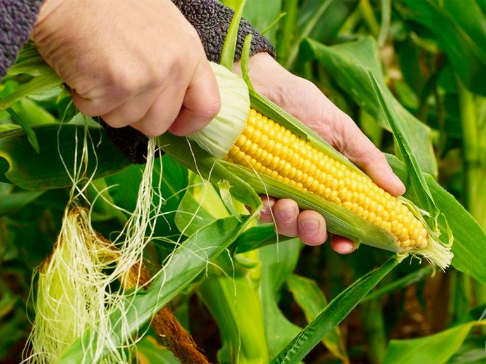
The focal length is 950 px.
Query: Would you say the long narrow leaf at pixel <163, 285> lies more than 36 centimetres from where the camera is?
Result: yes
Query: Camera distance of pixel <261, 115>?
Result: 61.7 centimetres
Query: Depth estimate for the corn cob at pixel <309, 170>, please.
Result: 62.6 centimetres
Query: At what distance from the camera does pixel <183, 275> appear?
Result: 62.2 centimetres
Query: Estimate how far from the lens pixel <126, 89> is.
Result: 52.9 centimetres
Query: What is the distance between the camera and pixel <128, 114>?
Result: 54.8 centimetres
